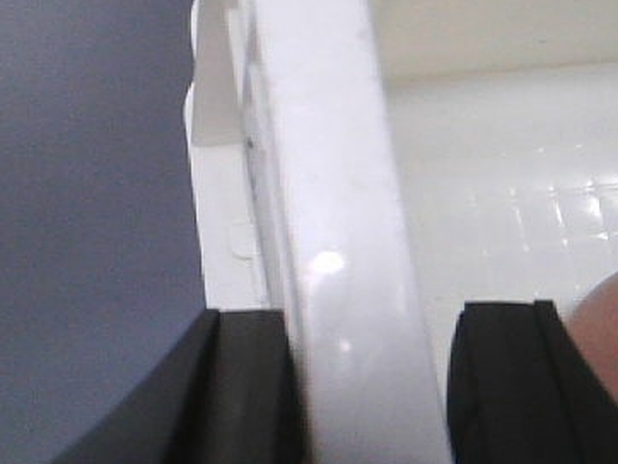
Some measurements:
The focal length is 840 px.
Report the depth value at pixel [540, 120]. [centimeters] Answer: Roughly 35.2 cm.
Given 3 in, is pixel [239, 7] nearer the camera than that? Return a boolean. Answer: False
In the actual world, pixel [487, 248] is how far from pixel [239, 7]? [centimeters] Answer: I get 23.0 cm.
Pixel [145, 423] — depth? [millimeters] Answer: Close to 84 mm.
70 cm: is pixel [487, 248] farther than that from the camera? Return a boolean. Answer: False
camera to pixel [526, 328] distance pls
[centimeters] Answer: Estimated at 9.6 cm.
